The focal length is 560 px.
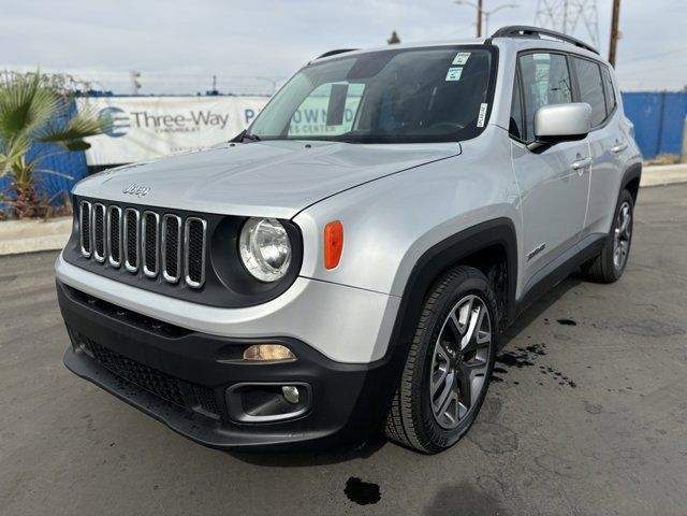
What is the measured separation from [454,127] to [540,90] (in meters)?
0.90

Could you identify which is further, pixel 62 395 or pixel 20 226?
pixel 20 226

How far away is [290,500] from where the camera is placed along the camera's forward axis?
89.3 inches

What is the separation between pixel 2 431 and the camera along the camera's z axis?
9.37 feet

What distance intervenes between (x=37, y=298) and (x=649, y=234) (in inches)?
281

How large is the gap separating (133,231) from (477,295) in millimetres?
1502

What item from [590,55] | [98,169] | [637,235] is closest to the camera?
[590,55]

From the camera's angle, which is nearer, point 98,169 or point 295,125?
point 295,125

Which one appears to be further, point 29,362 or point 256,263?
point 29,362

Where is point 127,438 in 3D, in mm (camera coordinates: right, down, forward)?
(-1050, 873, 2711)

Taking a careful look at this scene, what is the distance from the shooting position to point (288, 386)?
1.95 m

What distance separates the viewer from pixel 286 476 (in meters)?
2.41

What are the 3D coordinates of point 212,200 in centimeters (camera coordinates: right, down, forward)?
(-47, -21, 200)

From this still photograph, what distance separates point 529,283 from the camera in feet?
10.4

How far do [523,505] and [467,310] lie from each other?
816 millimetres

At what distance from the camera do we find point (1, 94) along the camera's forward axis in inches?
294

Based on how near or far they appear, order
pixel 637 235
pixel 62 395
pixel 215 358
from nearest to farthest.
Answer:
1. pixel 215 358
2. pixel 62 395
3. pixel 637 235

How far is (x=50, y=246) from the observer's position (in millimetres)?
7398

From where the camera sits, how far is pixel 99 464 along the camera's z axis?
2.53m

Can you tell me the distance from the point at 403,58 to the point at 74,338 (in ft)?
7.77

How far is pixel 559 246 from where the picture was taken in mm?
3502

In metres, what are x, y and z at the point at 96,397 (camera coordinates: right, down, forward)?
(-1.39, 0.78, 3.13)

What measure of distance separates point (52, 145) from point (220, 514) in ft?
29.9
